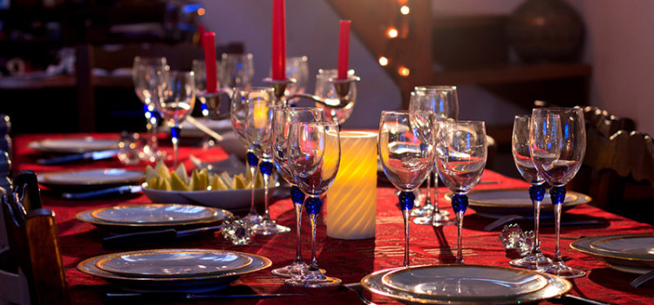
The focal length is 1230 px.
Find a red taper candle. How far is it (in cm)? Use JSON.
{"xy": [209, 61], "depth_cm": 223.5}
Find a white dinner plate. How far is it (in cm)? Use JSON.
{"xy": [173, 281], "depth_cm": 160.4}
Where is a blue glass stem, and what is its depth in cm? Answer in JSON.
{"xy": [557, 206], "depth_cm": 176.3}
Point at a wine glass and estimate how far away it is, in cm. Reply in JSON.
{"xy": [557, 164], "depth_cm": 174.3}
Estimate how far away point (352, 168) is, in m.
1.972
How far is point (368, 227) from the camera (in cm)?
197.8
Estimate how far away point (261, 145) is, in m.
2.037
